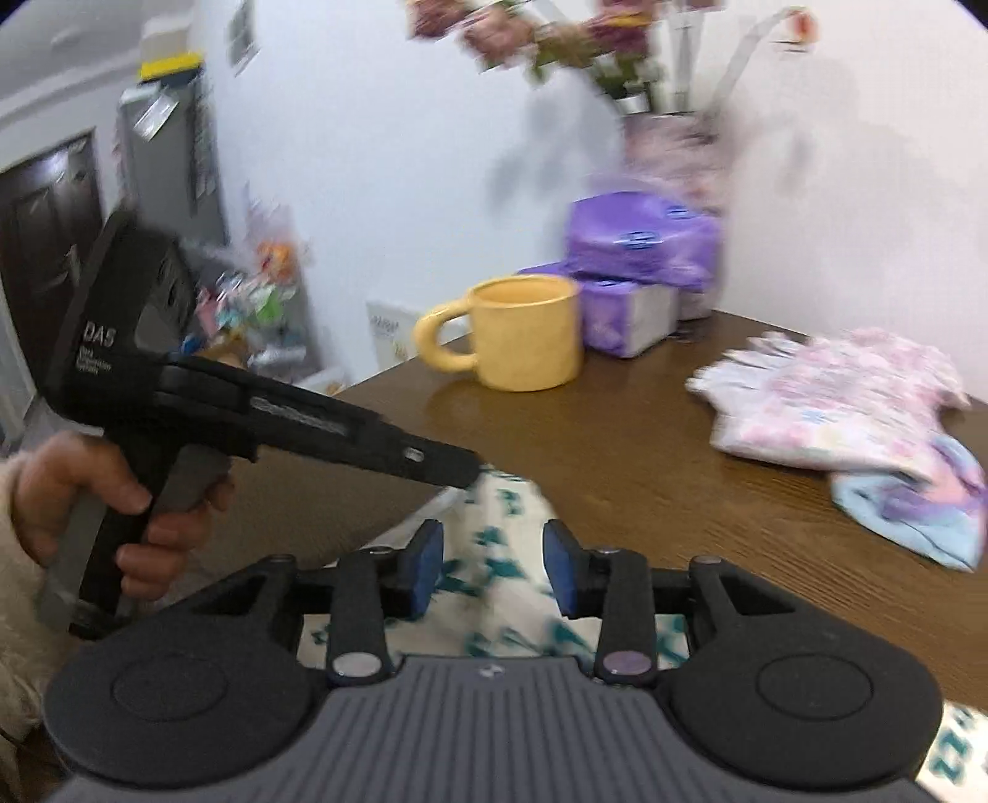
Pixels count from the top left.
I'm about to grab the yellow mug. How wide is it (millimeters)?
141mm
Could you work out the distance between the folded pink floral garment located at (828, 401) and the yellow mug located at (525, 335) (millimeters)?
235mm
What's nearer the camera in this picture, the yellow mug or the folded pink floral garment?
The folded pink floral garment
